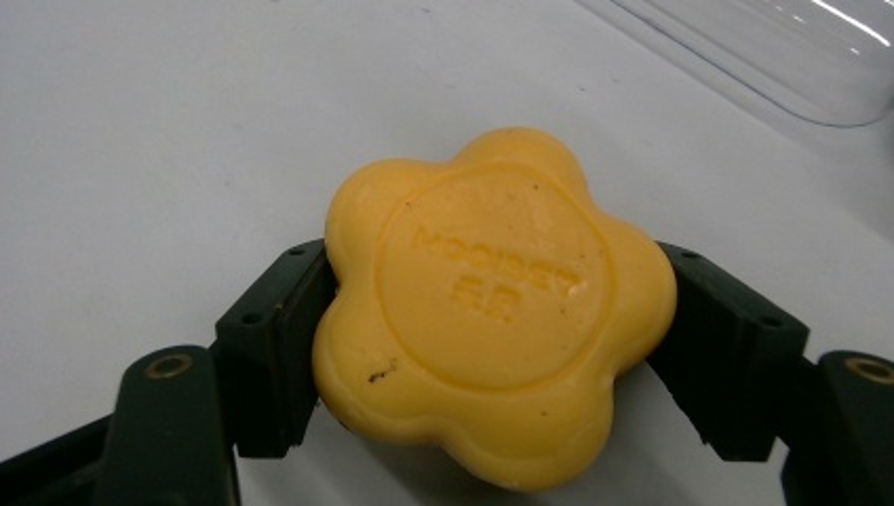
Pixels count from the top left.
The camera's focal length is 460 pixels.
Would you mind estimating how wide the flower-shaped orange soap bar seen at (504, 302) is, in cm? 5.4 cm
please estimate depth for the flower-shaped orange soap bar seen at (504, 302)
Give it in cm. 6.4 cm
